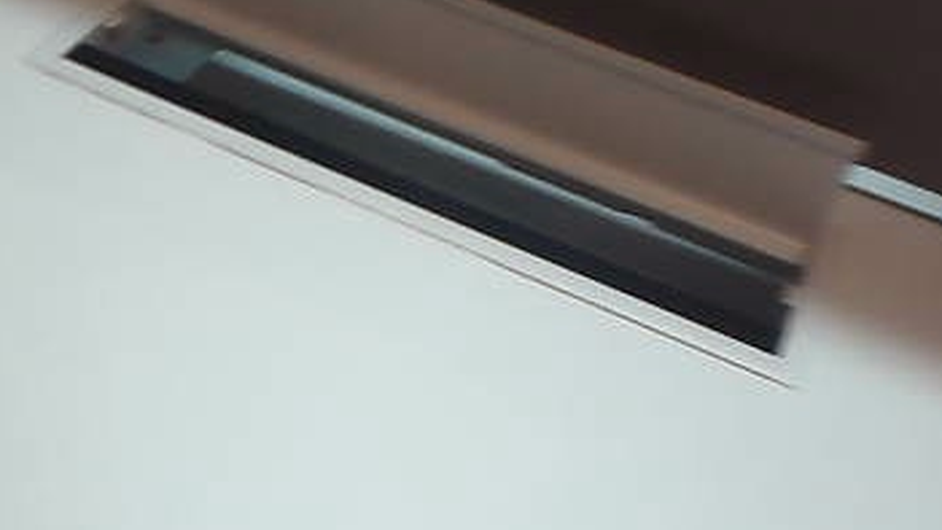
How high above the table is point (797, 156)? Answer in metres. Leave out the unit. 0.035
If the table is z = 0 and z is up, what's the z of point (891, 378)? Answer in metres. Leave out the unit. 0.000
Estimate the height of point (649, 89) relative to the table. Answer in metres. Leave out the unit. 0.042
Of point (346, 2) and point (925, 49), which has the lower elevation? point (346, 2)
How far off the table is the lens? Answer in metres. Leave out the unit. 0.371
